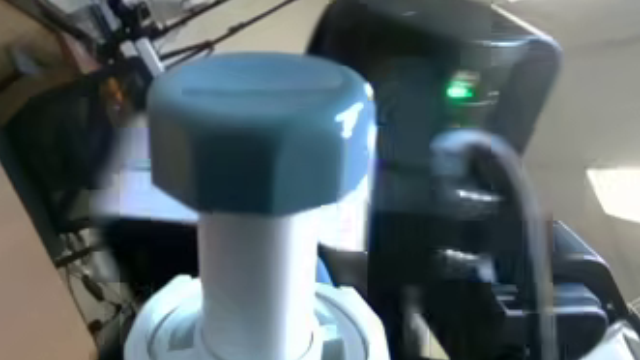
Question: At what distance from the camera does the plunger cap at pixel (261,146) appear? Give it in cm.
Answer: 5.8 cm.

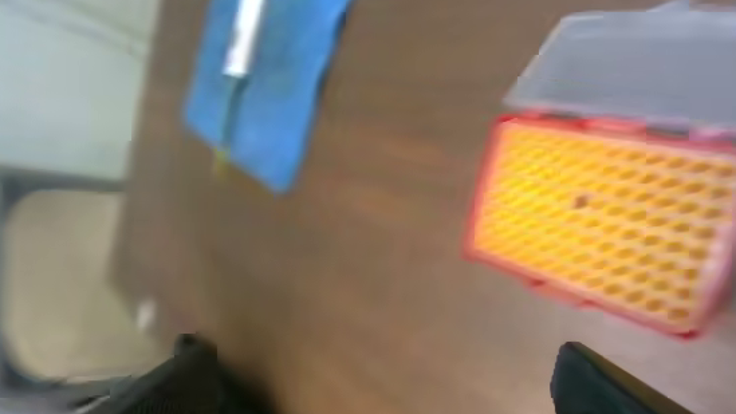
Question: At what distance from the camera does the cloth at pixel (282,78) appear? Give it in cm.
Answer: 50.4 cm.

